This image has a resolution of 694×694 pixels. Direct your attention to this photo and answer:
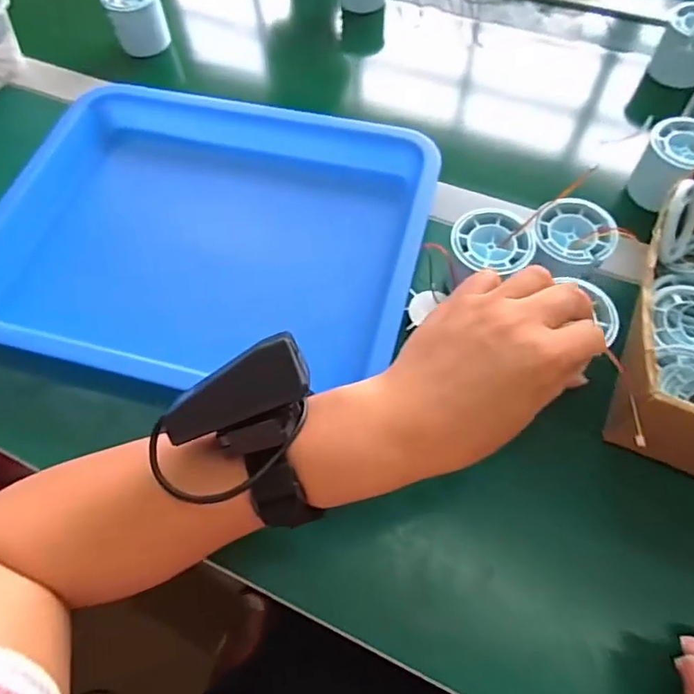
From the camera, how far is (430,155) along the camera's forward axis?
1.395 feet

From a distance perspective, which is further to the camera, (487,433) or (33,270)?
(33,270)

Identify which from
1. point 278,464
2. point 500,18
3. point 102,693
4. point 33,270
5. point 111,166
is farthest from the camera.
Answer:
point 500,18

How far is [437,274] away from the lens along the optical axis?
0.38 metres

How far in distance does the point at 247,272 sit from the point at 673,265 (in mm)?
345

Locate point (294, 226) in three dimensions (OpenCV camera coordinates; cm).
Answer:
(-4.8, -11.2, 48.9)

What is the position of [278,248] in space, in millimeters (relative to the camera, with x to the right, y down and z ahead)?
(-64, -92, 494)

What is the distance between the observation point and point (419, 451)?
0.26 m

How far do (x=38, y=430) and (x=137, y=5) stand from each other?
1.372 ft

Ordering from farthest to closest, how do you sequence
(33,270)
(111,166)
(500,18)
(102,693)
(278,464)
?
(500,18), (102,693), (111,166), (33,270), (278,464)

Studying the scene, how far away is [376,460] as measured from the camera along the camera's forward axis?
265 millimetres

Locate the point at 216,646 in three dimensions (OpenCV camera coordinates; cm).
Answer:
(-14.0, 31.9, 59.4)

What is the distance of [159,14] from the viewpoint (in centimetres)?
53.1

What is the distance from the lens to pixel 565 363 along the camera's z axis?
0.27m

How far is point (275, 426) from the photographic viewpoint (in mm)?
257

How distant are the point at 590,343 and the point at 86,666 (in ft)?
1.84

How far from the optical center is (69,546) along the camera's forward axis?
0.909ft

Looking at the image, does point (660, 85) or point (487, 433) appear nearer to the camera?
point (487, 433)

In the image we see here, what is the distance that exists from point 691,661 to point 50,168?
0.54 meters

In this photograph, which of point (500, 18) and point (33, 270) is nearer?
point (33, 270)

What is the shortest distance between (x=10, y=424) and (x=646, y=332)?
1.498ft

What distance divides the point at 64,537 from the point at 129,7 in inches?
19.77

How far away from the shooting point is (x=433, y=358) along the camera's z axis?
27.1cm
